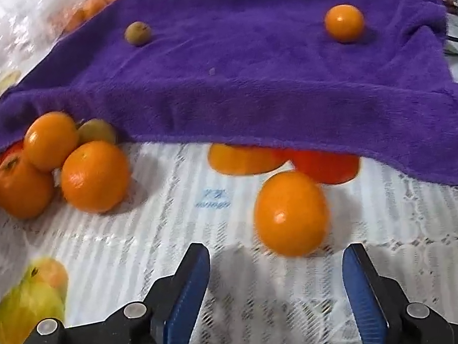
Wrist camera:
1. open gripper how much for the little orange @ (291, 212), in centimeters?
about 3.0 cm
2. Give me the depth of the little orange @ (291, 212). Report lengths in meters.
about 0.114 m
